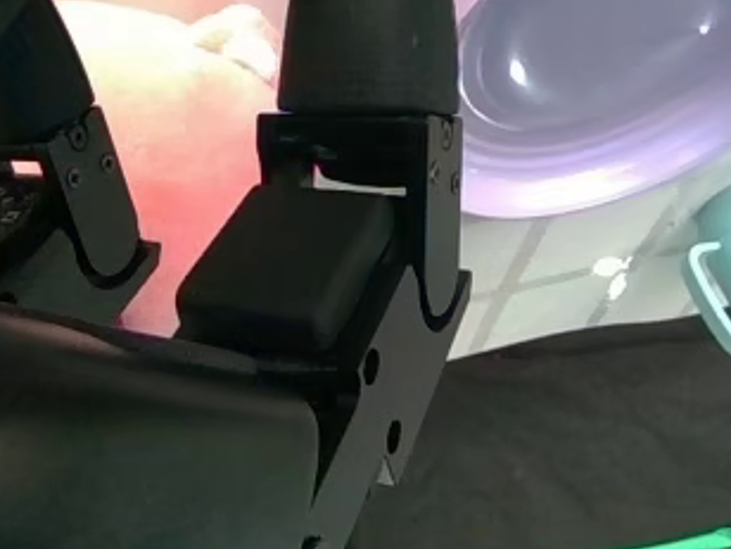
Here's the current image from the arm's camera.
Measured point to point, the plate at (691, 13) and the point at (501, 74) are 8.0 centimetres apart.
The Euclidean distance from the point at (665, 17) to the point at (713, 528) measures 75.2 centimetres.
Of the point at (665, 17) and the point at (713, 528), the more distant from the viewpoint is the point at (713, 528).
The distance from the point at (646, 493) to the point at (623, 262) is 48.5 centimetres.
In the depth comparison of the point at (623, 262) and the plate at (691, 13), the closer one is the plate at (691, 13).
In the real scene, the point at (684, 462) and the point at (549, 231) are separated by 60.8 centimetres, point to point.
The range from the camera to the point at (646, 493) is 96.3 centimetres.
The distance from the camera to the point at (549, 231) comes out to 48.1 centimetres.
